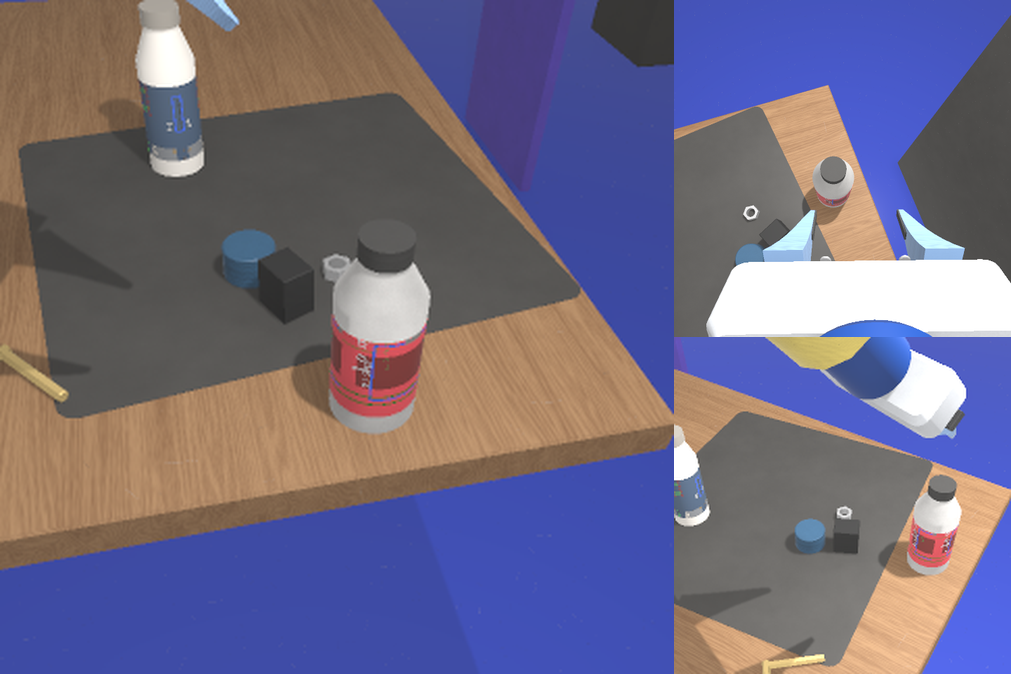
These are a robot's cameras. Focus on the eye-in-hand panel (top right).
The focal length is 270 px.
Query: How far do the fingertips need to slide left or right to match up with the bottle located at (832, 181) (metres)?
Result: 0.019m left
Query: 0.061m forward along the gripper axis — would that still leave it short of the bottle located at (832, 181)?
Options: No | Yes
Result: Yes
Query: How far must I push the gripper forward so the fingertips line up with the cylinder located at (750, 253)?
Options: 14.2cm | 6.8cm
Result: 14.2cm
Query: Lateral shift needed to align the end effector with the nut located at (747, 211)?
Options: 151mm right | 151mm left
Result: 151mm left
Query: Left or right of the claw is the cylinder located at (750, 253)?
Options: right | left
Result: left
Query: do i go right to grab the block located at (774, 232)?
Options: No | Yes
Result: No
